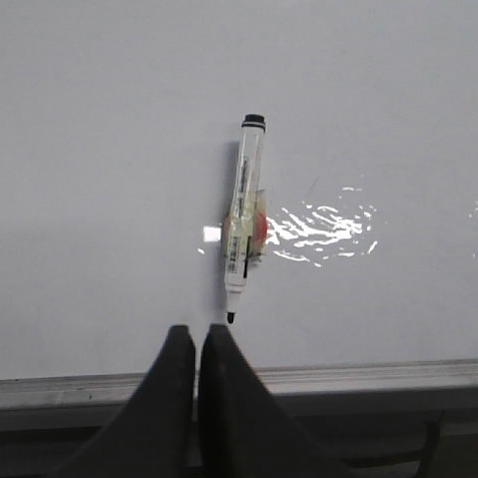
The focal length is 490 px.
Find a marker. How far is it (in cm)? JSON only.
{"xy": [251, 147], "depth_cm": 31.7}
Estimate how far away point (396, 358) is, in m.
0.343
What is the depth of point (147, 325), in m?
0.332
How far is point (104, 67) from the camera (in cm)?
33.7
